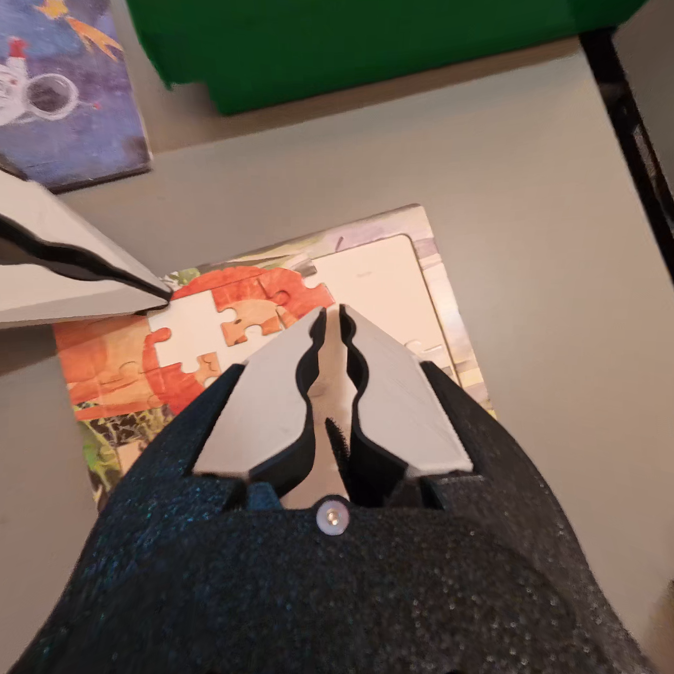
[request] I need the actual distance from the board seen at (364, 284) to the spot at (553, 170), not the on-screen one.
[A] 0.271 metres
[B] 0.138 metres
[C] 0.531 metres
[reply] [B] 0.138 metres
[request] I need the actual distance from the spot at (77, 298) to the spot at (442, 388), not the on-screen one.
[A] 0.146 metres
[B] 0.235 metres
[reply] [A] 0.146 metres
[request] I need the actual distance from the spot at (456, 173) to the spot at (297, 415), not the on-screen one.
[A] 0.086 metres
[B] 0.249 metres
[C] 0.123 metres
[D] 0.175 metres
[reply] [D] 0.175 metres
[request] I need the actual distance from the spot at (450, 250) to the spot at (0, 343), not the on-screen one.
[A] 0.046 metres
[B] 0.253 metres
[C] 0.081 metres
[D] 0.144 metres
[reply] [B] 0.253 metres
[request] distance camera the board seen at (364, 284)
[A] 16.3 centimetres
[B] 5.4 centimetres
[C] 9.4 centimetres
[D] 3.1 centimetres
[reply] [A] 16.3 centimetres
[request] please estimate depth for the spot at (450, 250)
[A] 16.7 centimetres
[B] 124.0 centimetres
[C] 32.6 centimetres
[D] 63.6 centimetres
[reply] [A] 16.7 centimetres
